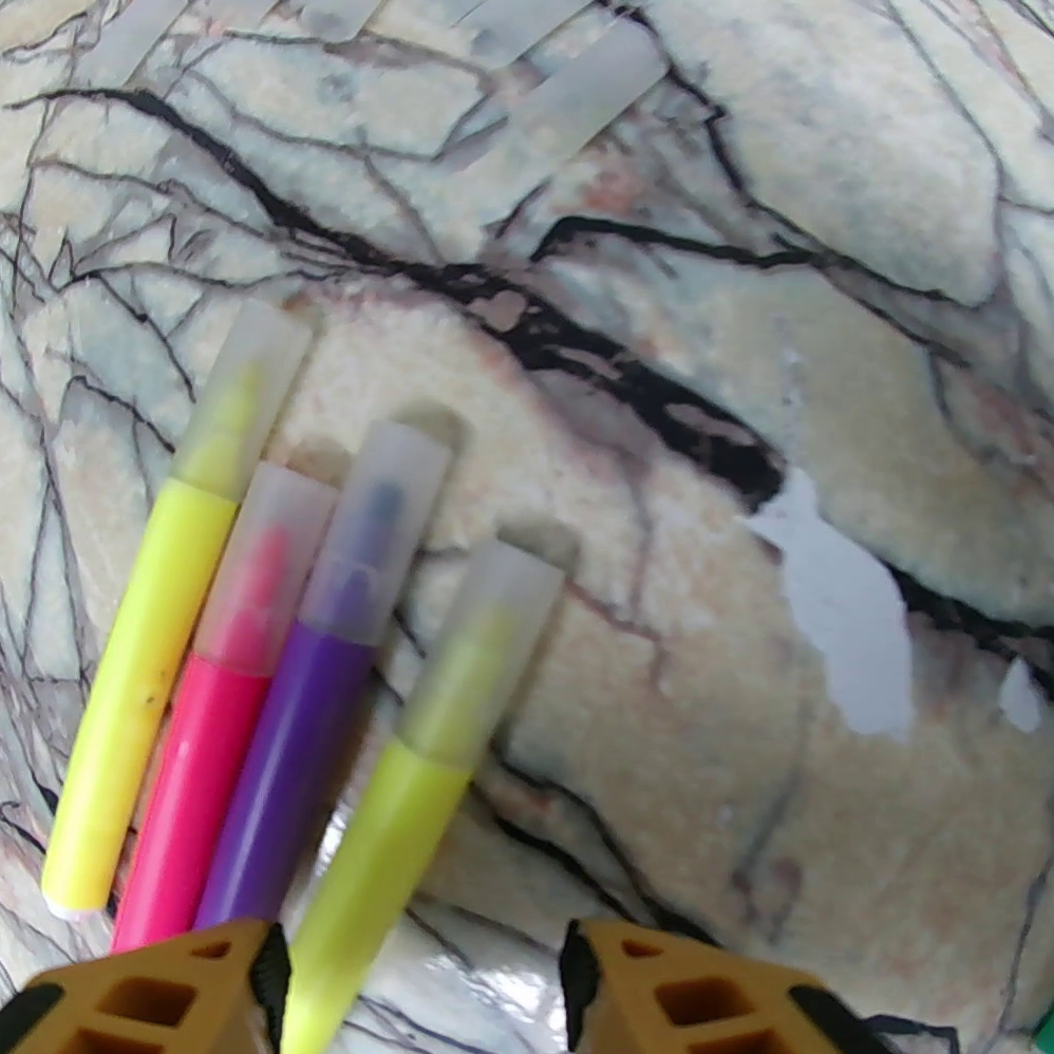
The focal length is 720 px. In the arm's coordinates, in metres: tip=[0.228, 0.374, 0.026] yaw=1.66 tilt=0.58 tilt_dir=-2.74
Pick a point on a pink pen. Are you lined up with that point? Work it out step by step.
Pink pen: at (287, 508)
Where the gripper would land: (474, 837)
Gap right in the image ≈ -0.030 m
Gap up in the image ≈ 0.057 m
Image right, in the arm's axes = (cos(yaw), sin(yaw)) = (cos(1.66), sin(1.66)) = (-0.089, 0.996)
Image up, in the arm's axes = (-sin(yaw), cos(yaw)) = (-0.996, -0.089)
Move = gap right · image right + gap up · image up = -0.030 · (-0.089, 0.996) + 0.057 · (-0.996, -0.089) = (-0.054, -0.035) m
Target = tip + move = (0.228, 0.374) + (-0.054, -0.035) = (0.174, 0.339) m
Distance to move = √((-0.054)² + (-0.035)²) = 0.064 m
Lined up (within 0.02 m)? 0.064 ≥ 0.02, so no
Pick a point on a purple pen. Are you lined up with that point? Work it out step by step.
Purple pen: at (399, 467)
Where the gripper would land: (474, 837)
Gap right in the image ≈ -0.011 m
Gap up in the image ≈ 0.063 m
Image right, in the arm's axes = (cos(yaw), sin(yaw)) = (cos(1.66), sin(1.66)) = (-0.089, 0.996)
Image up, in the arm's axes = (-sin(yaw), cos(yaw)) = (-0.996, -0.089)
Move = gap right · image right + gap up · image up = -0.011 · (-0.089, 0.996) + 0.063 · (-0.996, -0.089) = (-0.062, -0.017) m
Target = tip + move = (0.228, 0.374) + (-0.062, -0.017) = (0.166, 0.357) m
Distance to move = √((-0.062)² + (-0.017)²) = 0.064 m
Lined up (within 0.02 m)? 0.064 ≥ 0.02, so no
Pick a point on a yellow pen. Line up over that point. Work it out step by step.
Yellow pen: at (264, 351)
Where the gripper would land: (474, 837)
Gap right in the image ≈ -0.037 m
Gap up in the image ≈ 0.087 m
Image right, in the arm's axes = (cos(yaw), sin(yaw)) = (cos(1.66), sin(1.66)) = (-0.089, 0.996)
Image up, in the arm's axes = (-sin(yaw), cos(yaw)) = (-0.996, -0.089)
Move = gap right · image right + gap up · image up = -0.037 · (-0.089, 0.996) + 0.087 · (-0.996, -0.089) = (-0.083, -0.045) m
Target = tip + move = (0.228, 0.374) + (-0.083, -0.045) = (0.145, 0.329) m
Distance to move = √((-0.083)² + (-0.045)²) = 0.094 m
Lined up before the move (within 0.02 m)? 0.094 ≥ 0.02, so no
